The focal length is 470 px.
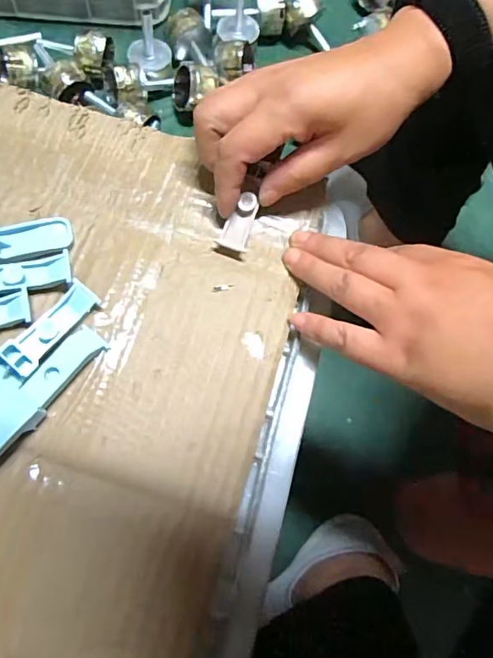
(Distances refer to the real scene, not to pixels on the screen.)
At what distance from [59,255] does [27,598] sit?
0.568 feet

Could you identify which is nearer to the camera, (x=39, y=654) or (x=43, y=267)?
(x=39, y=654)

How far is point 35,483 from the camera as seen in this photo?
0.234 m

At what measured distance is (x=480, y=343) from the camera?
0.698 feet

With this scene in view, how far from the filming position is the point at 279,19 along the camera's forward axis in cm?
68.0

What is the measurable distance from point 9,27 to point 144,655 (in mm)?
841

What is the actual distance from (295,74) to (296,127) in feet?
0.089

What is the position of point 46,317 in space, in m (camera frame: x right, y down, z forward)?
(-0.111, -0.007, 0.247)

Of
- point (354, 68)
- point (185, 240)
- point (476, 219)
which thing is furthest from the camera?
point (476, 219)

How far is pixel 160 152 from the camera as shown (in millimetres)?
301

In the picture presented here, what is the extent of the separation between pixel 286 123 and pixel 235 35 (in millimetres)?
535

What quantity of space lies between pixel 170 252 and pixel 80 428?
113 millimetres

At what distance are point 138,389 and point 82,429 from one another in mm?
35

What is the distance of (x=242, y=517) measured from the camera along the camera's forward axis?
0.259 m

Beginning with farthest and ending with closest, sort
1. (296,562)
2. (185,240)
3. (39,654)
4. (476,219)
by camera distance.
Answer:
(476,219), (296,562), (185,240), (39,654)

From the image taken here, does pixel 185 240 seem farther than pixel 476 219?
No

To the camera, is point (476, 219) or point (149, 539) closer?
point (149, 539)

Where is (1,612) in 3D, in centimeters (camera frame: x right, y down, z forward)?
(-11.6, 13.1, 21.9)

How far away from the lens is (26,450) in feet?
0.779

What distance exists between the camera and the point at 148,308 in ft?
0.876

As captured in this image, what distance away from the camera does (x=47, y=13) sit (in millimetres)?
668

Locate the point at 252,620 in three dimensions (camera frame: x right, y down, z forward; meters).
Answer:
(0.000, 0.144, 0.249)

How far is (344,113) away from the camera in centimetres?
24.7
